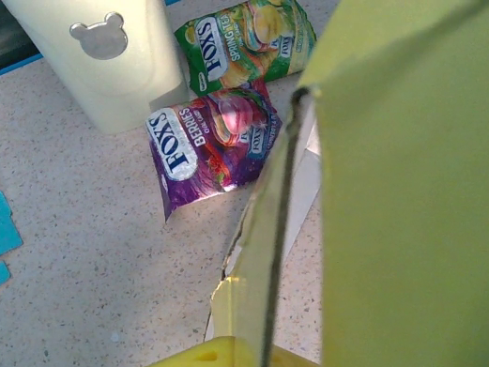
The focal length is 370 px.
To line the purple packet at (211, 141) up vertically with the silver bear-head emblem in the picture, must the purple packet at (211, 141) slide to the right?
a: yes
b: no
b
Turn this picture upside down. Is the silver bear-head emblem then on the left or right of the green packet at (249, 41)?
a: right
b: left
a
